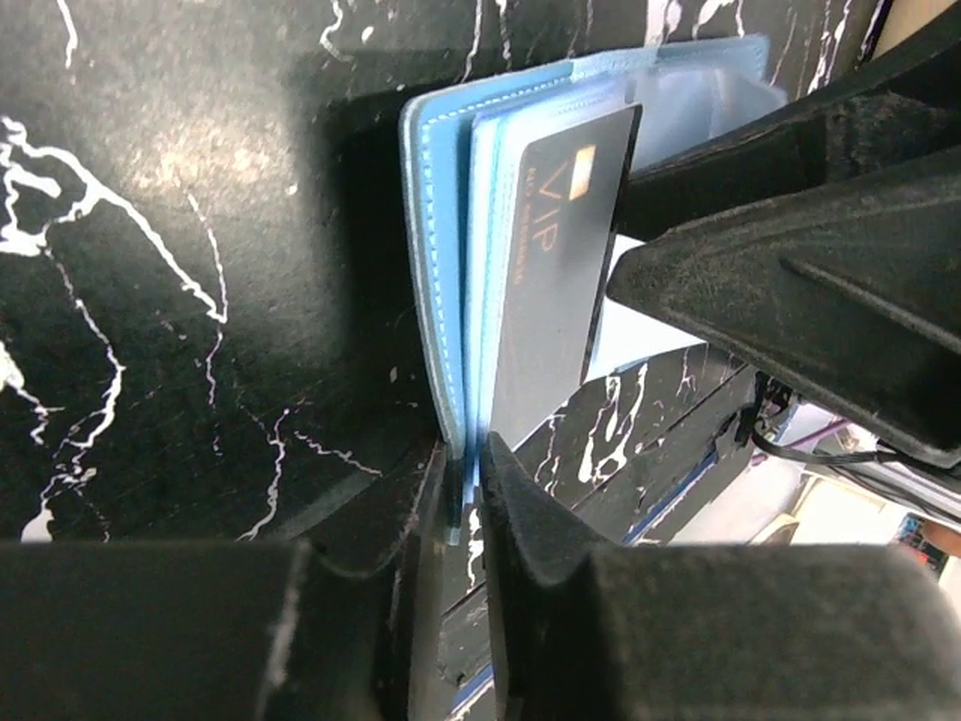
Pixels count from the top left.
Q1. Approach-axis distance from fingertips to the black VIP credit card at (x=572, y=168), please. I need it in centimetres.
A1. 3.2 centimetres.

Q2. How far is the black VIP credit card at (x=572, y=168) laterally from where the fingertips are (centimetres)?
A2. Right 2.4 centimetres.

